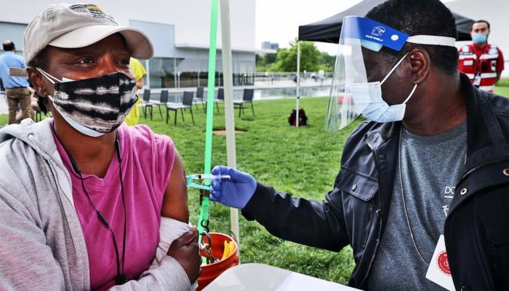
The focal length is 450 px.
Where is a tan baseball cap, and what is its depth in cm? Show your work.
Location: (78, 30)
Endpoints: (27, 28), (147, 37)
Apparent size = √((147 − 27)² + (37 − 28)²) = 120 px
True size ≈ 20.9 cm
Depth = focal length × true size ÷ apparent size = 450 × 20.9 ÷ 120 = 78.4 cm
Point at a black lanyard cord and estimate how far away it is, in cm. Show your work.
Location: (102, 217)
Endpoints: (53, 125), (127, 280)
Apparent size = √((127 − 53)² + (280 − 125)²) = 172 px
True size ≈ 30.6 cm
Depth = focal length × true size ÷ apparent size = 450 × 30.6 ÷ 172 = 80.1 cm
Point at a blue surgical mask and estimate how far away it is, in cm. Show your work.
Location: (377, 100)
Endpoints: (349, 88), (404, 110)
Apparent size = √((404 − 349)² + (110 − 88)²) = 59 px
True size ≈ 12.4 cm
Depth = focal length × true size ÷ apparent size = 450 × 12.4 ÷ 59 = 94.6 cm
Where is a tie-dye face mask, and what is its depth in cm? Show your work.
Location: (94, 101)
Endpoints: (49, 97), (135, 102)
Apparent size = √((135 − 49)² + (102 − 97)²) = 86 px
True size ≈ 15.5 cm
Depth = focal length × true size ÷ apparent size = 450 × 15.5 ÷ 86 = 81.1 cm
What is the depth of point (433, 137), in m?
0.95
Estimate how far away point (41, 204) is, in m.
0.72
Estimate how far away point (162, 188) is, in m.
0.89
